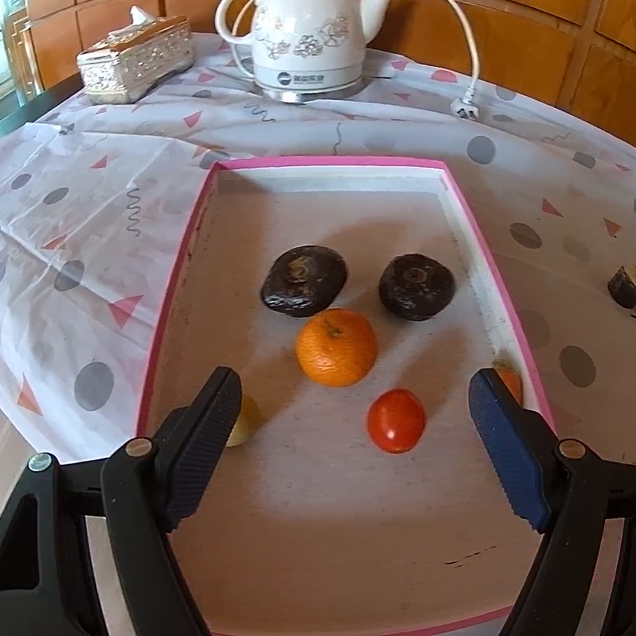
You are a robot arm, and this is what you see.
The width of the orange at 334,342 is 3.8 cm.
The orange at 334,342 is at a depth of 16.4 cm.
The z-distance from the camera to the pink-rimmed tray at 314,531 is 13.5 cm.
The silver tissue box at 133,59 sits 40.0 cm from the camera.
